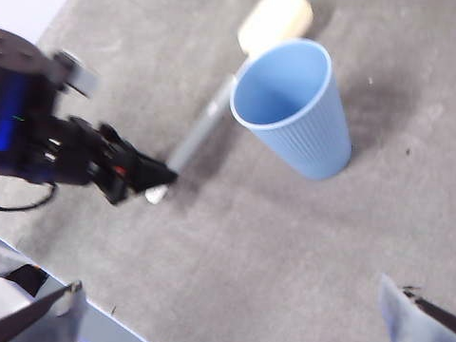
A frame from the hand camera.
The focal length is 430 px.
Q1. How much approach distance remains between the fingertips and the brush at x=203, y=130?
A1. Only counting the approach direction, the brush at x=203, y=130 is forward of the fingertip plane by 14.8 in.

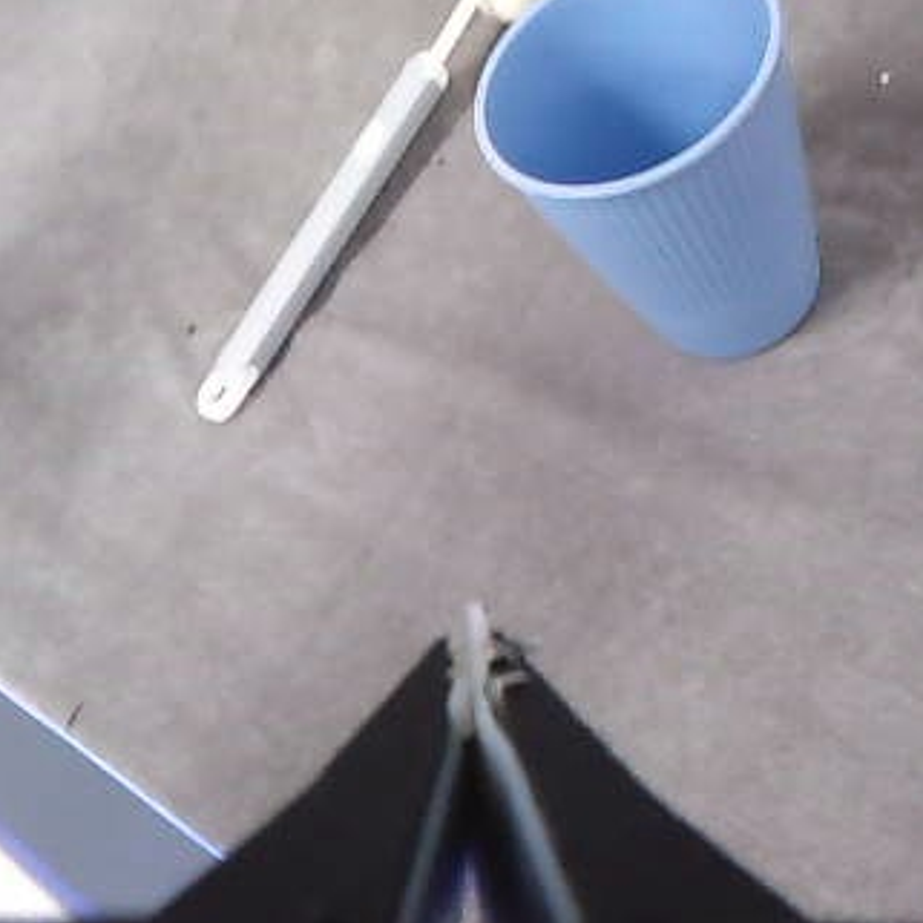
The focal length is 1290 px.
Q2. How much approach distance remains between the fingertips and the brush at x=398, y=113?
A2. Only counting the approach direction, the brush at x=398, y=113 is forward of the fingertip plane by 15.7 in.

